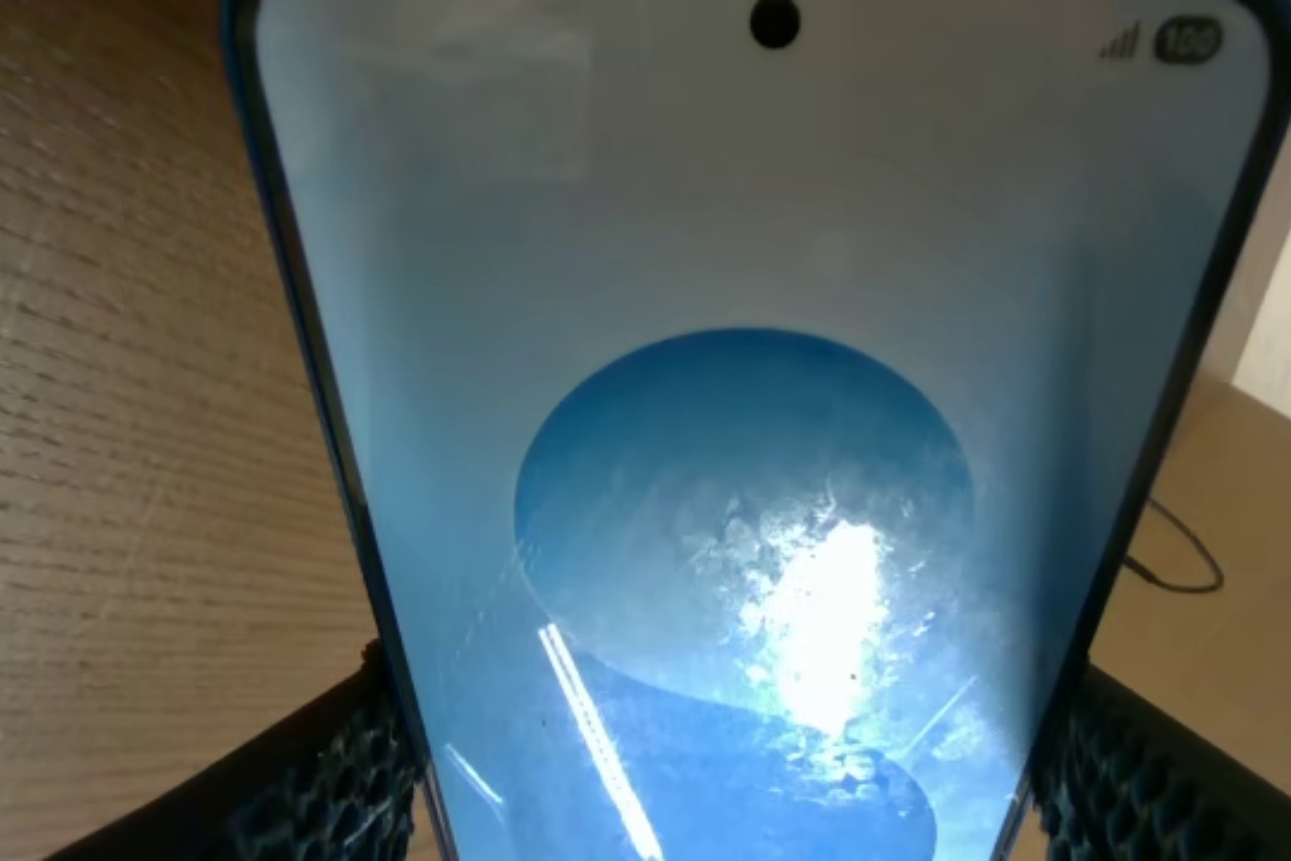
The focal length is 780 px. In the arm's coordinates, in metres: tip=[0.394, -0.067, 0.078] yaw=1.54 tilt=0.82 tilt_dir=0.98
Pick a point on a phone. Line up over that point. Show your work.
Phone: pixel (756, 479)
Going straight down, the gripper lands at: (729, 706)
Gap right in the picture ~ 0.008 m
Gap up in the picture ~ 0.033 m
Picture right, in the arm's axes = (cos(yaw), sin(yaw)) = (cos(1.54), sin(1.54)) = (0.031, 1.000)
Picture up, in the arm's axes = (-sin(yaw), cos(yaw)) = (-1.000, 0.031)
Move = gap right * picture right + gap up * picture up = 0.008 * (0.031, 1.000) + 0.033 * (-1.000, 0.031) = (-0.033, 0.009) m
New position = tip + move = (0.394, -0.067) + (-0.033, 0.009) = (0.361, -0.058) m
Length of the move = sqrt((-0.033)**2 + 0.009**2) = 0.034 m
Lined up before the move (within 0.02 m)? 0.034 >= 0.02, so no
